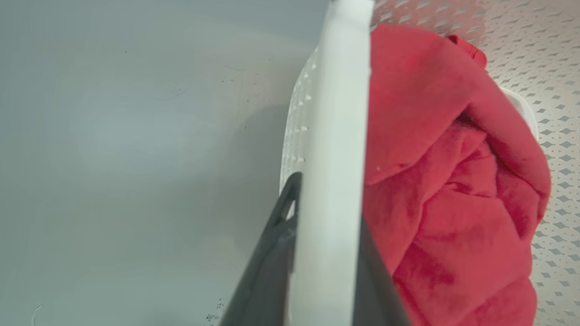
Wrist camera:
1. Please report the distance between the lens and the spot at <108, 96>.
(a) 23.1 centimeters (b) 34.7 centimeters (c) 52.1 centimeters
(a) 23.1 centimeters
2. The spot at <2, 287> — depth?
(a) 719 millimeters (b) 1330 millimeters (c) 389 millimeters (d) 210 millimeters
(d) 210 millimeters
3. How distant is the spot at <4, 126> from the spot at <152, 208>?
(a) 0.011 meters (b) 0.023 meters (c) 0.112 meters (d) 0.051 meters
(c) 0.112 meters
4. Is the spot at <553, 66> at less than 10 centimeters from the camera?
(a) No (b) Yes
(a) No
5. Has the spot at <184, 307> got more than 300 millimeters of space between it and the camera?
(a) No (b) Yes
(a) No
